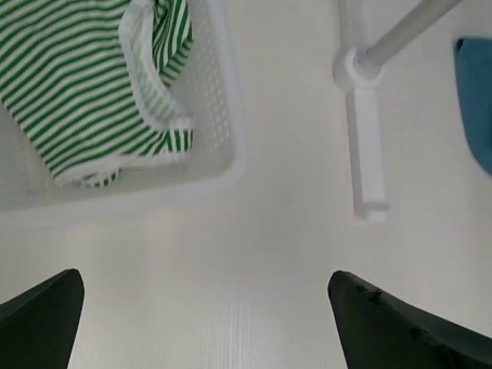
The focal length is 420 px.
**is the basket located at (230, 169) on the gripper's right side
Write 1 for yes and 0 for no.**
1

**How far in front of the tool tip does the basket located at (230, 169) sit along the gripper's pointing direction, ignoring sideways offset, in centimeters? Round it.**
roughly 20 centimeters

